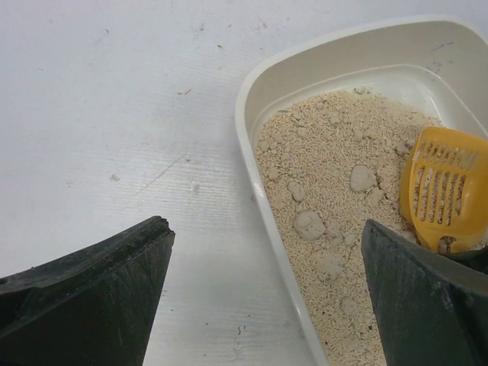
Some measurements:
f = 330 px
**In which direction, right or left, would the litter box at (418,59) travel across the frame if it were taken away from the middle?**
right

**For someone facing the lens head-on, which arm, right or left, would have to reach across their body to touch the litter box at (418,59)?**
right

